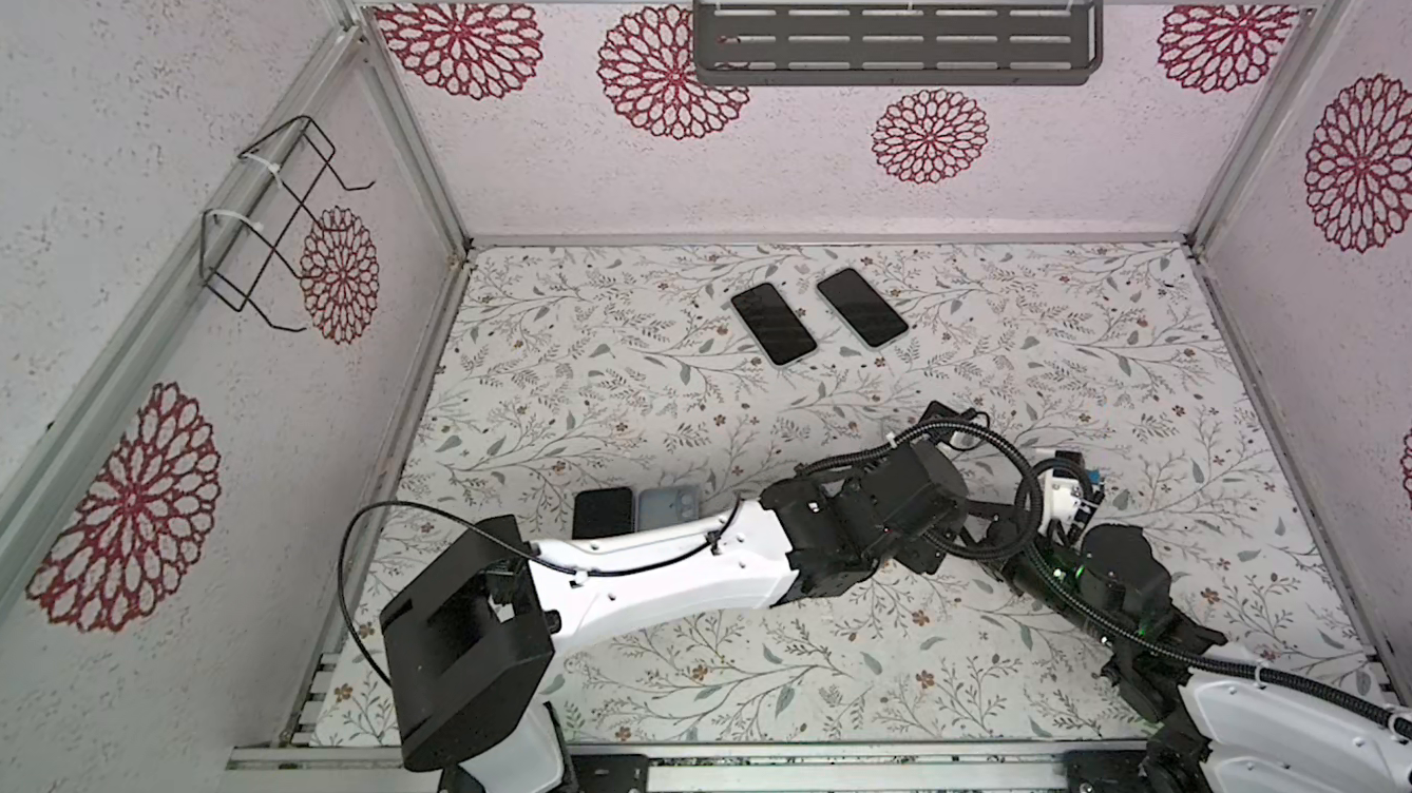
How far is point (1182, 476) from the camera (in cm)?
98.2
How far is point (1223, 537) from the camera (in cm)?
93.7
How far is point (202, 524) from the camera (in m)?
0.74
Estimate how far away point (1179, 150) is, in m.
1.16
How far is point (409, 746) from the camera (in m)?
0.43
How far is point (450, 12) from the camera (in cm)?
97.8
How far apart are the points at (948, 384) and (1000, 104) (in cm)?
40.0
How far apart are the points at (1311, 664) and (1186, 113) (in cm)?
71.8
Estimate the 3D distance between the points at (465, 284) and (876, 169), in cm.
64.7
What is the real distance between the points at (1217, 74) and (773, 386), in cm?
73.6
